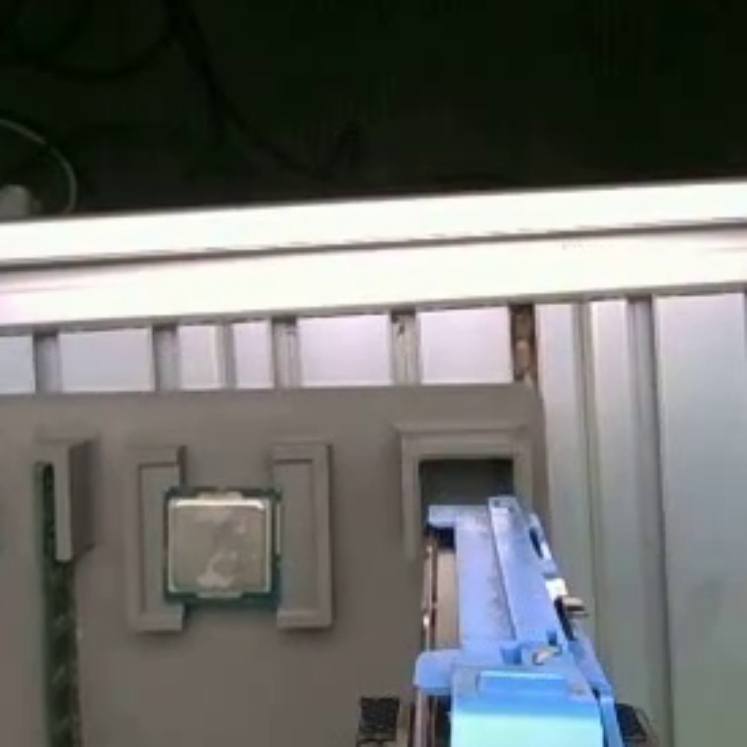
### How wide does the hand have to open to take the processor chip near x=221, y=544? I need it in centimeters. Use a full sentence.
The processor chip near x=221, y=544 measures 3 cm across.

